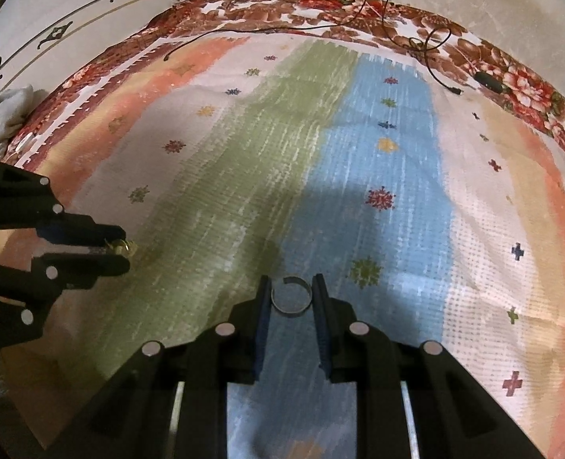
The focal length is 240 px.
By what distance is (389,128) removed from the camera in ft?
0.705

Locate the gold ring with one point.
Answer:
(123, 247)

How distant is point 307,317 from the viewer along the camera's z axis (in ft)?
0.433

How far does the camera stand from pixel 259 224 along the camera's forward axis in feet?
0.541

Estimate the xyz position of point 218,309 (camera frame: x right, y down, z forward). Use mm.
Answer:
(-38, 47, 135)

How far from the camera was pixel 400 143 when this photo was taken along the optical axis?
0.665 ft

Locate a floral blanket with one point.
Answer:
(334,12)

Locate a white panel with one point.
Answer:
(96, 20)

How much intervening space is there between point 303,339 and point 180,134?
0.217 meters

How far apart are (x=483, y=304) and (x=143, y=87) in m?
0.492

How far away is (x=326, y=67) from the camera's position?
291mm

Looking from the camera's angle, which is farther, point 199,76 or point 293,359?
point 199,76

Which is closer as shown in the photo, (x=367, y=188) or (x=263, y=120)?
(x=367, y=188)

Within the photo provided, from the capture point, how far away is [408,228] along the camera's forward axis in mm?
156

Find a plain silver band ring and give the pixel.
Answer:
(292,296)

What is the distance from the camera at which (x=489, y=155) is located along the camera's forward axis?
19.9 cm

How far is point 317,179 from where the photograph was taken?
0.183 metres

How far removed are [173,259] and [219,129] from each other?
0.137 meters

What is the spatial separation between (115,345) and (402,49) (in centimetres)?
64.2

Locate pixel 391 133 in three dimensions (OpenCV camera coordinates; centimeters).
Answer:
(10.7, -9.5, 21.1)

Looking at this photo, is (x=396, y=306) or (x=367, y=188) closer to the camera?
(x=396, y=306)
